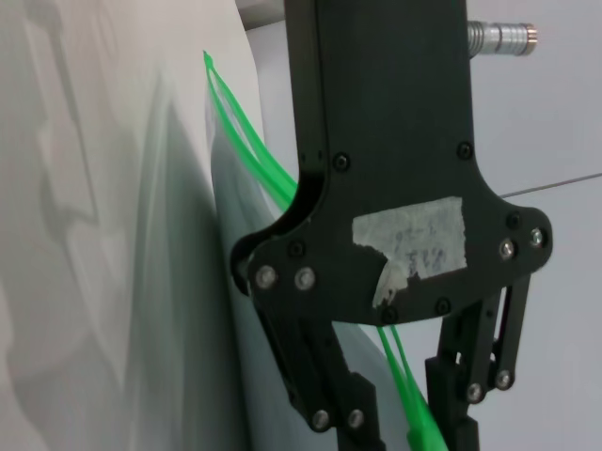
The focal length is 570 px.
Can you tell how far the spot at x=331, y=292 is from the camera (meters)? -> 0.134 meters
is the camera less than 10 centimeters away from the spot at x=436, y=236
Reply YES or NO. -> NO
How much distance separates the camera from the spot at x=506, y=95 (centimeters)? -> 58.5 centimeters
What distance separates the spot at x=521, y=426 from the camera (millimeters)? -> 471 millimeters
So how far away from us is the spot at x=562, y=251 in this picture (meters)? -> 0.515 meters
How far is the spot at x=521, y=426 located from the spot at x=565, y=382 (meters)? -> 0.052 meters
